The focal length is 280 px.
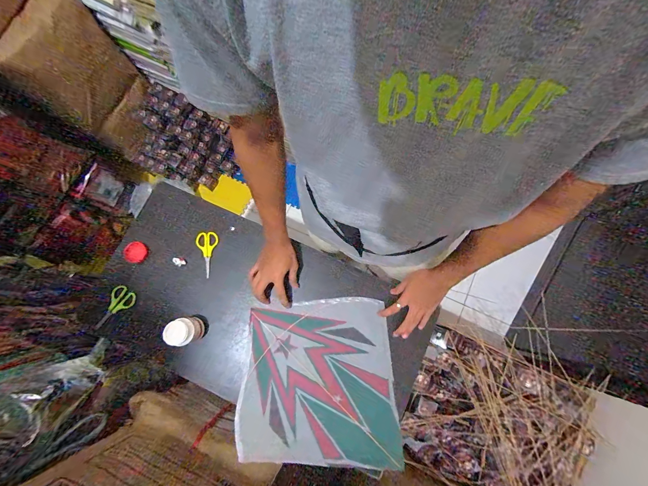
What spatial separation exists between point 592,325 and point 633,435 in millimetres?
471

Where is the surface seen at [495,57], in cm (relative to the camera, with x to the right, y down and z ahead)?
(10.4, -11.3, 17.1)

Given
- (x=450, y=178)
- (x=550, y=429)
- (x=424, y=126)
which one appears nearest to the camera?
(x=424, y=126)

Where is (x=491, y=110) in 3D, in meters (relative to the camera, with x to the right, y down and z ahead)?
(0.118, -0.094, 0.198)

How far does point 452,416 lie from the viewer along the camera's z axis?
0.87 metres

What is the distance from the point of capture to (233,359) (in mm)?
656

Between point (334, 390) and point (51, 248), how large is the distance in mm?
1224

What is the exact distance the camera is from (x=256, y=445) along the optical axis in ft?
1.97

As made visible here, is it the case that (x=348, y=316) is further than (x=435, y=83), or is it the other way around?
(x=348, y=316)

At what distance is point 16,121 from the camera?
2.855 feet

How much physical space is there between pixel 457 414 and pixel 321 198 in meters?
0.85

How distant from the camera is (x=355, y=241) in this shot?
46.8cm

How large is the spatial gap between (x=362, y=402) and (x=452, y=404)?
1.423ft

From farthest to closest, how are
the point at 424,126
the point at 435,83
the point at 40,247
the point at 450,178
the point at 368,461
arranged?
the point at 40,247
the point at 368,461
the point at 450,178
the point at 424,126
the point at 435,83

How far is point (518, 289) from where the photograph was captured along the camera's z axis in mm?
1389

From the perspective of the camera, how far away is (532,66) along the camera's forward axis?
16.8 centimetres

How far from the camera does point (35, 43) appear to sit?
87.1cm

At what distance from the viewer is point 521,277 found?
141.4 cm

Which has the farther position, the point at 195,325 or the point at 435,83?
the point at 195,325

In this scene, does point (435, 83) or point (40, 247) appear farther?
point (40, 247)

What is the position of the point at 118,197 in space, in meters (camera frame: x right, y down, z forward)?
(-0.923, -0.205, 1.265)

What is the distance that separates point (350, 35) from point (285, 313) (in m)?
0.59

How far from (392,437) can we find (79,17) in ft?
5.33
